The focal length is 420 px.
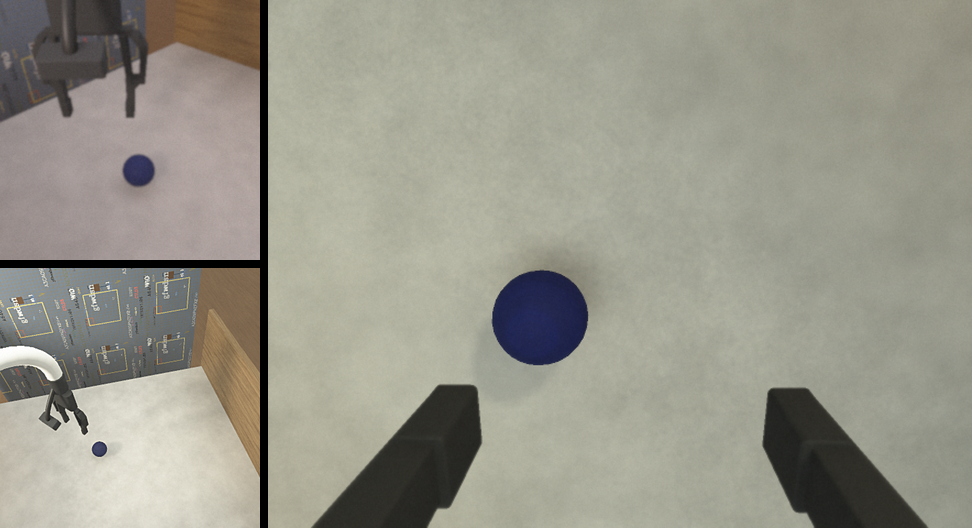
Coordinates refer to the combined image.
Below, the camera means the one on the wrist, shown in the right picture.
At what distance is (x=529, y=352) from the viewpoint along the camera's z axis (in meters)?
0.228

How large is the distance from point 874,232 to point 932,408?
0.136 m

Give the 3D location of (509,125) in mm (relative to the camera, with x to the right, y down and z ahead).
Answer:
(-65, -81, 250)

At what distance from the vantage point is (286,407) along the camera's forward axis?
29.9 cm

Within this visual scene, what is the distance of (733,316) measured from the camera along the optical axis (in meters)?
0.278

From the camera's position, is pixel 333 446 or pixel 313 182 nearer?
pixel 313 182

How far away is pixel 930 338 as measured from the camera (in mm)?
280

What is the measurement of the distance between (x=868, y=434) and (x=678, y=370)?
0.144 m

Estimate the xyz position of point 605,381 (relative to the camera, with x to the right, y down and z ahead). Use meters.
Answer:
(-0.010, 0.080, 0.291)

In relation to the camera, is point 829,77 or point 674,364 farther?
point 674,364

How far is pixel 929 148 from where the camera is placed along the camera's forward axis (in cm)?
25.1

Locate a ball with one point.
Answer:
(540, 317)

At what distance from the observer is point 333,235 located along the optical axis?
26.8cm

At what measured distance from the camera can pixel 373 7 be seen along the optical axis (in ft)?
0.773

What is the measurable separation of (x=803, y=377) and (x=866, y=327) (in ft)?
0.169

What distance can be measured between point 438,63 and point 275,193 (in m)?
0.132

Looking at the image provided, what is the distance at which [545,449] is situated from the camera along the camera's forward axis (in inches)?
12.00

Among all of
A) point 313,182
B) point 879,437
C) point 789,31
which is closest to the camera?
point 789,31
